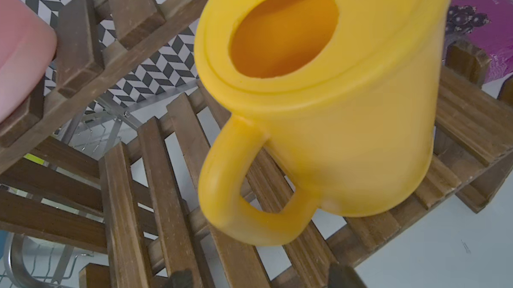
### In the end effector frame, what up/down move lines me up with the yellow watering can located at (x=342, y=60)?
0.062 m up relative to the gripper axis.

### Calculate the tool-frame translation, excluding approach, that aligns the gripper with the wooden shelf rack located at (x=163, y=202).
Move 0.067 m to the left and 0.084 m down.

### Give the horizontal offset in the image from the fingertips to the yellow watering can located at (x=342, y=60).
My estimate is 0.027 m to the right.

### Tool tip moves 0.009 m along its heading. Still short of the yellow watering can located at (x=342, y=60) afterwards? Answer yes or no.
Yes

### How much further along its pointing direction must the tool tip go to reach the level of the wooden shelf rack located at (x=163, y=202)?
Around 0.122 m forward.

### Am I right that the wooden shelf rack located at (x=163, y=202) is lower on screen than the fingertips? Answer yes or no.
No.

